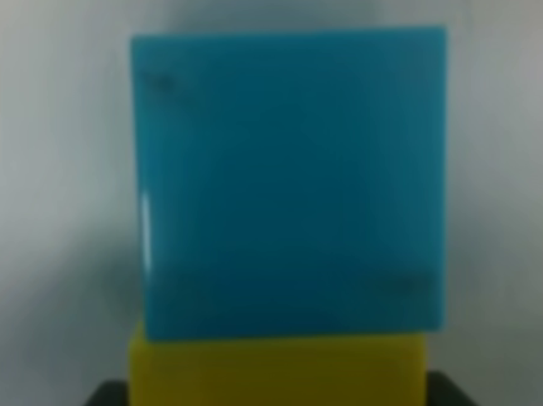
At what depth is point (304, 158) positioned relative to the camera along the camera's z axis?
0.336ft

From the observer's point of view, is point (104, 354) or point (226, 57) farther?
point (104, 354)

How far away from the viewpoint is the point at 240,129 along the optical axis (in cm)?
10.1

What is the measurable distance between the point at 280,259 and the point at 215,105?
2.2 cm

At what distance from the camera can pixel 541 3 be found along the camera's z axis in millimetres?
134

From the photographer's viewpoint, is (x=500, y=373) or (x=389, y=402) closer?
(x=389, y=402)

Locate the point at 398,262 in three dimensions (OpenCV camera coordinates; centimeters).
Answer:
(1.8, 0.8, 10.7)

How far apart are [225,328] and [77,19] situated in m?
0.061

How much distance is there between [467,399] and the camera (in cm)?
10.5

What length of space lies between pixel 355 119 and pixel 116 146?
0.048 metres

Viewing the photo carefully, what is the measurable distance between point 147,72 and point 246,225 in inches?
0.94

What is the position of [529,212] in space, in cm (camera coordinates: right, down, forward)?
(4.6, 0.2, 13.8)

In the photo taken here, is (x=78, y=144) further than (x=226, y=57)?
Yes

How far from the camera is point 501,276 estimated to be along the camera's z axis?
139 millimetres

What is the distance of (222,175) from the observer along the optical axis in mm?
101

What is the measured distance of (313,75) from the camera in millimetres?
101

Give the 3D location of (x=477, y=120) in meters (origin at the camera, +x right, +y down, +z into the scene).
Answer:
(0.036, -0.014, 0.136)

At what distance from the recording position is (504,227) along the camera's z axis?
0.138 m

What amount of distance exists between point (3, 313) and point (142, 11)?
59 mm

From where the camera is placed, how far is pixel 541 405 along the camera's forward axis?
0.468ft

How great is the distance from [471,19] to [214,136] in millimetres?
57
